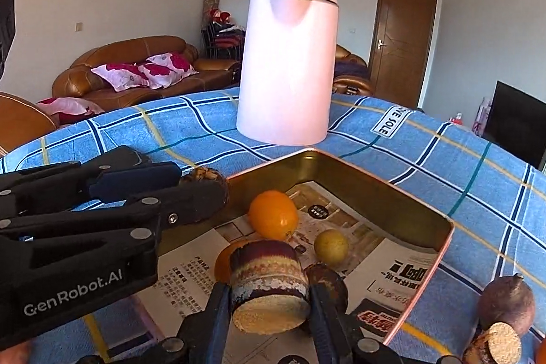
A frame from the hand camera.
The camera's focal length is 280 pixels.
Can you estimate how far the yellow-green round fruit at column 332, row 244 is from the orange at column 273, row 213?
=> Roughly 4.7 cm
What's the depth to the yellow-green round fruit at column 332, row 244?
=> Roughly 19.1 cm
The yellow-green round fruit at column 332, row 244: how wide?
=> Roughly 2.4 cm
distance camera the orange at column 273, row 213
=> Roughly 20.2 cm
